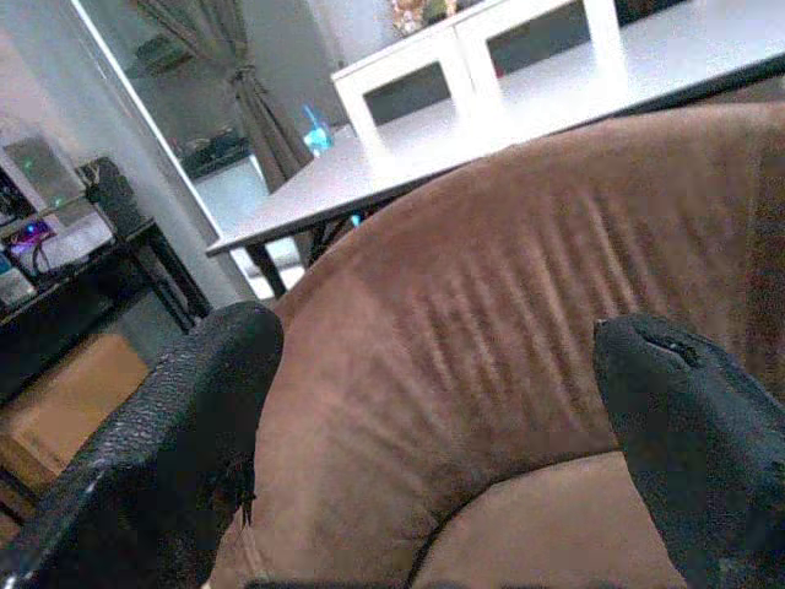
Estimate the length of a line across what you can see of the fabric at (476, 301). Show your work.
True size ~ 40.5 cm
Endpoints: (421, 189), (555, 463)
Size in the image = sqrt((555 - 421)**2 + (463 - 189)**2) = 305 px
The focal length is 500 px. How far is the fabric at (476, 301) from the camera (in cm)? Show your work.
Depth = focal length * true size / size in the image = 500 * 40.5 / 305 = 66.4 cm
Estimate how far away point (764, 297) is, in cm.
50.9
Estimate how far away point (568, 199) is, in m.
0.589
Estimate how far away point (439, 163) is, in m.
0.785
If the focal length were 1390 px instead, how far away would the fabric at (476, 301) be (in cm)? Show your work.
Depth = focal length * true size / size in the image = 1390 * 40.5 / 305 = 184.6 cm
